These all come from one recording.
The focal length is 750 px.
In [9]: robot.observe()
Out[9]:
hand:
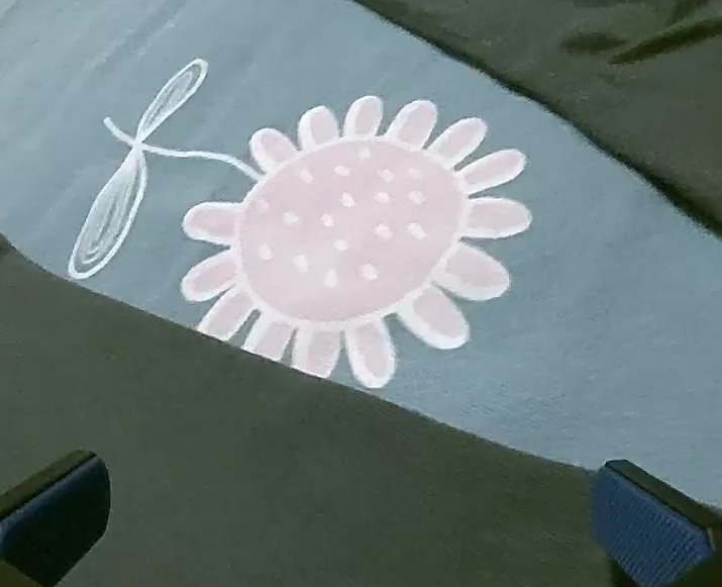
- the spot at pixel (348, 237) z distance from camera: 11 in
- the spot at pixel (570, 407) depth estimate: 8 in
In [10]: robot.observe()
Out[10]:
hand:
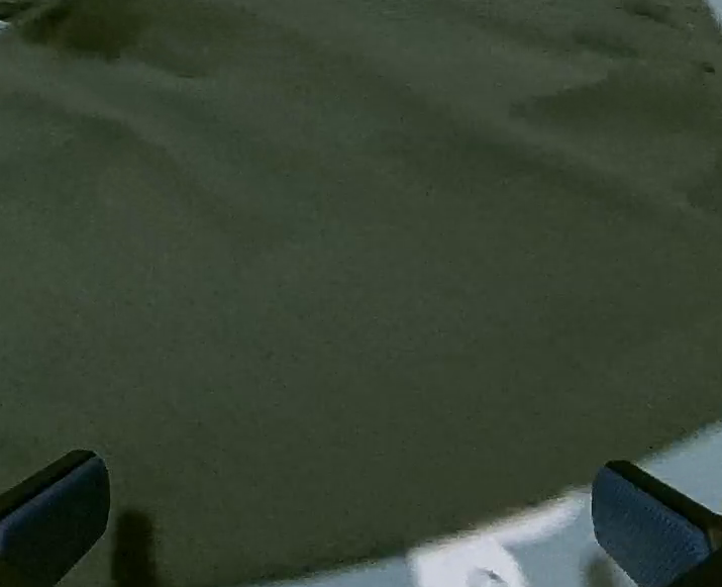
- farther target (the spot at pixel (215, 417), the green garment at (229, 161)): The green garment at (229, 161)
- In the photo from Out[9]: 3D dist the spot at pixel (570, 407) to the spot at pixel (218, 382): 5 in
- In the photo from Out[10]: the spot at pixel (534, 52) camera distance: 10 in
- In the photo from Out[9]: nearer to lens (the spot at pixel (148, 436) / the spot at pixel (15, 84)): The spot at pixel (148, 436)
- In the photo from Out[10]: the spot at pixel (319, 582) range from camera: 7 in
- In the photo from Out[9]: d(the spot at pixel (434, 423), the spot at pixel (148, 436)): 4 in
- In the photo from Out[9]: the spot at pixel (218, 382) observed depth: 10 in
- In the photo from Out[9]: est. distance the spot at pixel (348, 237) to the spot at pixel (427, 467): 4 in
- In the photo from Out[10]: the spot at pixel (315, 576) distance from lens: 7 in
